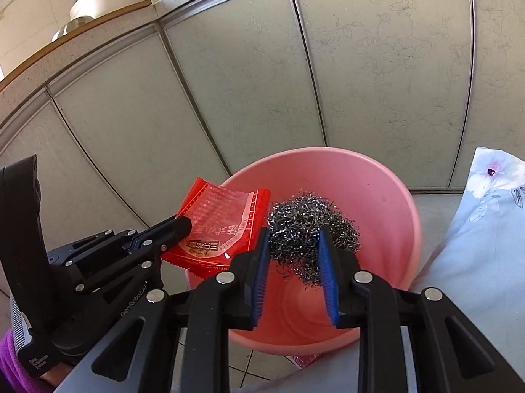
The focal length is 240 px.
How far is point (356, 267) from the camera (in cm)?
8.7
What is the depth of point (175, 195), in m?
0.614
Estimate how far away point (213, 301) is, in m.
0.062
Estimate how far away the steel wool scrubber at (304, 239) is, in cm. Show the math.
Real size ~ 5.2 cm
Endpoints: (280, 265), (335, 206)
Size in pixels = sqrt((335 - 280)**2 + (265 - 206)**2) = 81 px
Distance = focal length * real size / size in pixels = 240 * 5.2 / 81 = 15.4 cm
